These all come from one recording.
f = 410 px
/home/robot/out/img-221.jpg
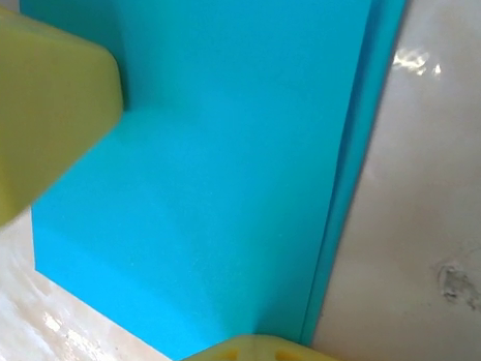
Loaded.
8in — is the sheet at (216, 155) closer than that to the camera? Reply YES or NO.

YES

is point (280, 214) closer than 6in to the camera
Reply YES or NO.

YES

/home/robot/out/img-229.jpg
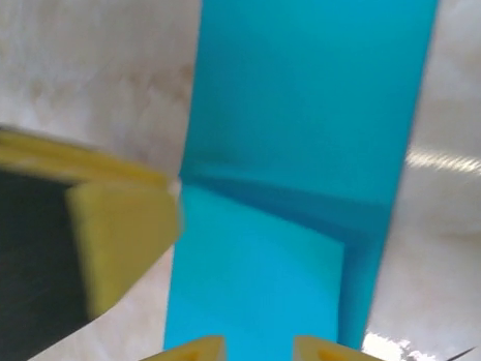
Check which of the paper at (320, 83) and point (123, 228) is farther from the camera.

paper at (320, 83)

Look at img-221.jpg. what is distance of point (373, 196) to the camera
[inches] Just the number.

2.7

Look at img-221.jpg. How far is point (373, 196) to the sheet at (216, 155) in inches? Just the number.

1.3

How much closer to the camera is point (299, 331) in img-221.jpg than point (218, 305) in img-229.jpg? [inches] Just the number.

3.6

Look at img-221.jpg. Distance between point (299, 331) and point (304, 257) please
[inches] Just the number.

0.7

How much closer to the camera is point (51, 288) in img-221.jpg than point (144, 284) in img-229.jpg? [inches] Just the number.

2.9

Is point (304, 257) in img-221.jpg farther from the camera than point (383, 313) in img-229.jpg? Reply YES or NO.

NO

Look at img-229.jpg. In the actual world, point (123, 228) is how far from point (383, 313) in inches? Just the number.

3.4

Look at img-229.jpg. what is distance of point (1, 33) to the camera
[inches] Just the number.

11.1

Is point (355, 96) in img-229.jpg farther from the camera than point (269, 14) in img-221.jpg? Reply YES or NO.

YES

